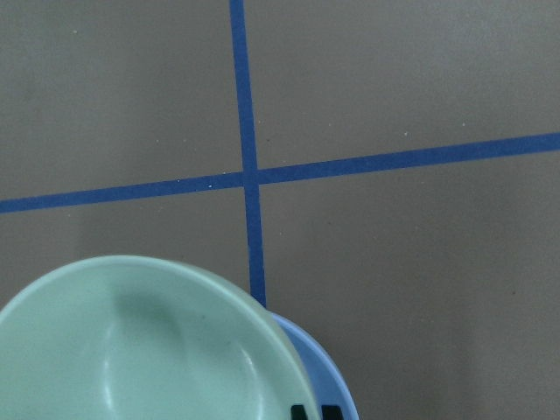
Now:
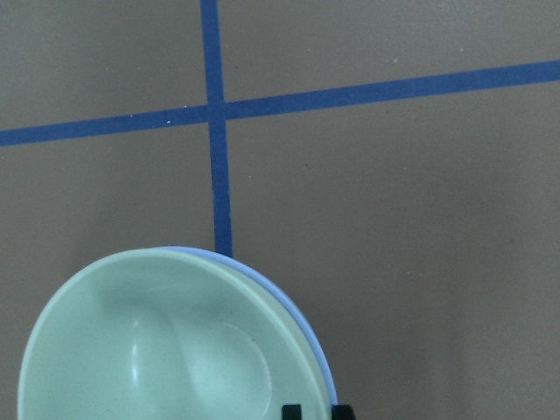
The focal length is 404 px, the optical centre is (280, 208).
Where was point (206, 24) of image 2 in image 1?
[241, 103]
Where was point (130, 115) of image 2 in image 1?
[177, 180]
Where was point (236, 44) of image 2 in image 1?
[267, 119]
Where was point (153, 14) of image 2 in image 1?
[197, 94]
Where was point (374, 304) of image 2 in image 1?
[392, 349]
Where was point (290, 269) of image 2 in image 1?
[317, 316]
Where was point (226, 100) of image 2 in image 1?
[259, 167]
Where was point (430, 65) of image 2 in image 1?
[436, 137]
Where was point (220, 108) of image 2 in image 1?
[254, 174]
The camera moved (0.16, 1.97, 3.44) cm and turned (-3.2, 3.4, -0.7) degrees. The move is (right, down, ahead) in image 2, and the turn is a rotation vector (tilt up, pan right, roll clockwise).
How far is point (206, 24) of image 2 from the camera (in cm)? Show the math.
In image 1: (241, 103)
Lens distortion: small
With the camera's turn undone = (241, 103) rotated by (3.2, -3.4, 0.7) degrees = (217, 77)
Shift in y = 77 - 24 = 53 px
Pixels from centre = 77 - 208 = -131 px
Depth = (focal length * move down - pixels from centre * move ahead) / shift = (404 * 1.97 - (-131) * 3.44) / 53 = (795.88 - (-450.64)) / 53 = 1246.52 / 53 = 23.5 cm
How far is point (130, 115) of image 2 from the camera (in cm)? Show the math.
In image 1: (177, 180)
Lens distortion: small
With the camera's turn undone = (177, 180) rotated by (3.2, -3.4, 0.7) degrees = (151, 155)
Shift in y = 155 - 115 = 40 px
Pixels from centre = 155 - 208 = -53 px
Depth = (focal length * move down - pixels from centre * move ahead) / shift = (404 * 1.97 - (-53) * 3.44) / 40 = (795.88 - (-182.32)) / 40 = 978.2 / 40 = 24.5 cm
